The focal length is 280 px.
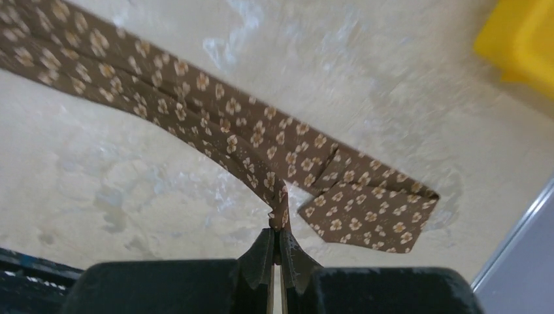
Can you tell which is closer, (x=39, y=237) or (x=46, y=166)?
(x=46, y=166)

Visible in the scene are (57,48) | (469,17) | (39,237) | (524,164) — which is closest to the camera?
(57,48)

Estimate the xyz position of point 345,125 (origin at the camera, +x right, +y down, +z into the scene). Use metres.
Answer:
(0.058, -0.032, 0.260)

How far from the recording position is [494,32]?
21.3 cm

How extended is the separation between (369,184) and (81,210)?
10.80 inches

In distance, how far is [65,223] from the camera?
265mm

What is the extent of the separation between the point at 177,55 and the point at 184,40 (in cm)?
1.4

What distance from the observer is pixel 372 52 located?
24.1 cm

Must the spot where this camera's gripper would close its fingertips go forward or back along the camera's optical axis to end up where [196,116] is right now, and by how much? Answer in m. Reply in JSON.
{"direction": "forward", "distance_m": 0.083}

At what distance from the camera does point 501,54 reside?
201 mm

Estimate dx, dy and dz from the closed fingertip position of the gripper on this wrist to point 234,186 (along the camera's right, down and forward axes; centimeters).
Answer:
(-4.2, -1.1, 12.2)

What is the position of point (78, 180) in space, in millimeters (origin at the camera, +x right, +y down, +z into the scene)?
(-184, 18, 253)

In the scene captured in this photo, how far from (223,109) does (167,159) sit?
6.9 centimetres

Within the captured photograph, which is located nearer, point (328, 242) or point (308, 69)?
point (308, 69)

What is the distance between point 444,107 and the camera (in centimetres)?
26.2

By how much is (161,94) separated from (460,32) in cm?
25.9

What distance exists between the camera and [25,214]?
259 millimetres

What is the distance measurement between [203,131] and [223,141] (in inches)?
0.73

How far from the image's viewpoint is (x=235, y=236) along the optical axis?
285 millimetres

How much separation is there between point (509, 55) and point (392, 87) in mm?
83

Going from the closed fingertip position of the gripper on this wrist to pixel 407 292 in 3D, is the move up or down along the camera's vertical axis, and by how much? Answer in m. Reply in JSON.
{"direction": "up", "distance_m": 0.022}

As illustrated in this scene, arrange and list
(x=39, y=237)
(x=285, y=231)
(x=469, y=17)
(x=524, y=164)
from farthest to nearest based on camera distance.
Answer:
(x=524, y=164), (x=39, y=237), (x=469, y=17), (x=285, y=231)

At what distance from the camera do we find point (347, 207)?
278mm

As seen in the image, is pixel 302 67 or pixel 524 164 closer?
pixel 302 67

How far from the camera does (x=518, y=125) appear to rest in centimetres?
27.4

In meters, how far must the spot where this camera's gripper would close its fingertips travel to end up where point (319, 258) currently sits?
0.176

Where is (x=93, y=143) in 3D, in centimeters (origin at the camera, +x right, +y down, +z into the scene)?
(-16.4, -1.5, 24.5)
